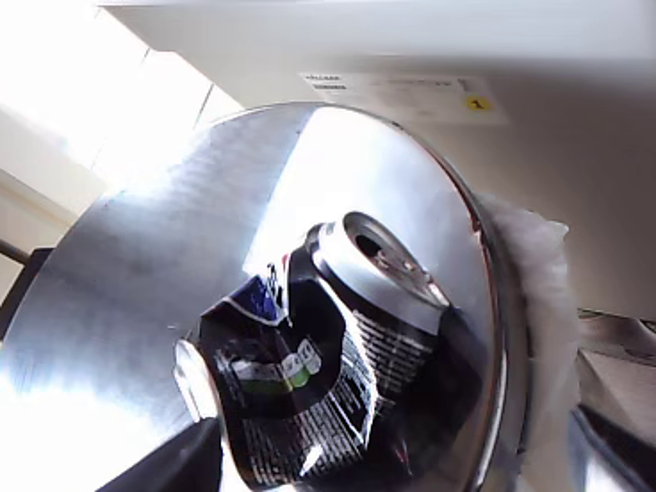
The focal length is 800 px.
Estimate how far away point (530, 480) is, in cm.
32.2
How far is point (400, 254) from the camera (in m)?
0.320
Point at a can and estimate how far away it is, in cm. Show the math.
Position in the image: (307, 360)
Opposite edges: (258, 277), (411, 472)
Span in pixels = √((411 - 258)² + (472 - 277)²) = 248 px
Physical span ≈ 10.3 cm
Distance = focal length × physical span / span in pixels = 800 × 10.3 / 248 = 33.2 cm
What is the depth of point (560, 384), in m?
0.330
